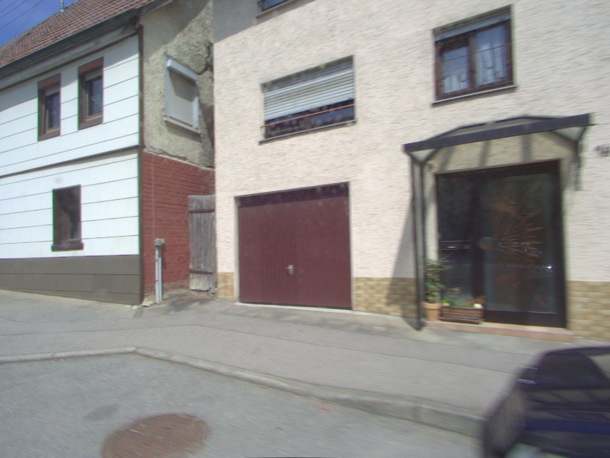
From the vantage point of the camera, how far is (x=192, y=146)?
328 inches

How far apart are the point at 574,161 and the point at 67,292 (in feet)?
30.2

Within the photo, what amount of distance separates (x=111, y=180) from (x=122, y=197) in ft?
1.51

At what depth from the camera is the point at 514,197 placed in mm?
6260

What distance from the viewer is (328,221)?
652cm

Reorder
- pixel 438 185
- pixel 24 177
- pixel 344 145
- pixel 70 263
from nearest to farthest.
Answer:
1. pixel 438 185
2. pixel 344 145
3. pixel 70 263
4. pixel 24 177

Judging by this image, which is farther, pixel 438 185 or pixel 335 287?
pixel 335 287

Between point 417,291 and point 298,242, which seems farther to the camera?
point 298,242

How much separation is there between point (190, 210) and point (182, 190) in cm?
45

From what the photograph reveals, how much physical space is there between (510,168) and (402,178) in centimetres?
143

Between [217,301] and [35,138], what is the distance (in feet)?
19.4

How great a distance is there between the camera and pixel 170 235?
24.8ft

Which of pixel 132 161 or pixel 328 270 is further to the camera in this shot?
pixel 132 161

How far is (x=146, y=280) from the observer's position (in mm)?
7006

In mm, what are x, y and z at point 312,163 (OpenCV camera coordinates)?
(115, -1103, 6608)

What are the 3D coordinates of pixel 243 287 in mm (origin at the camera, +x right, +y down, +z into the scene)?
(-1240, 1117, 7390)

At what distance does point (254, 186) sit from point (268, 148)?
748mm

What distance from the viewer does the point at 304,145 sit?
22.0ft

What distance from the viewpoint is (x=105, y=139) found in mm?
7494

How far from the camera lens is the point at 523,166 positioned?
16.9 ft

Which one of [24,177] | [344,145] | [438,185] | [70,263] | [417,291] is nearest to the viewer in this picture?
[417,291]

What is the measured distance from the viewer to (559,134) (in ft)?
15.6

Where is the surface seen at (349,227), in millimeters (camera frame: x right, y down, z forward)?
(730, -22, 6321)
